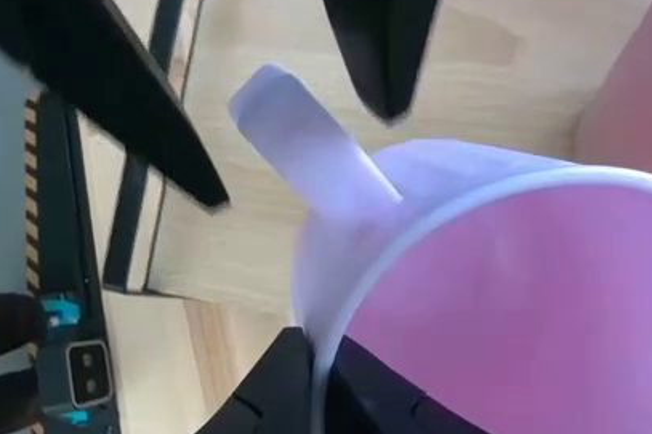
Input: width of the handle in centimeters?
Output: 1.3 cm
Input: From end to end, how long is the handle in centimeters?
Output: 3.1 cm
